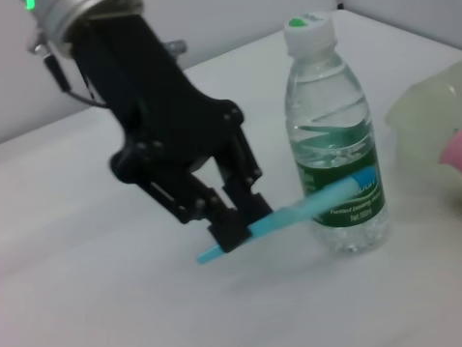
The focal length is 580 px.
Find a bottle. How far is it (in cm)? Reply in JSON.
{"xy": [334, 139], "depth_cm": 39.0}
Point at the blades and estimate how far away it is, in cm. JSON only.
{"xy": [295, 212], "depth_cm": 36.8}
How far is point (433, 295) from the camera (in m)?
0.39
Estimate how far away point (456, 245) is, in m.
0.42
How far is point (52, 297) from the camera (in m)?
0.49
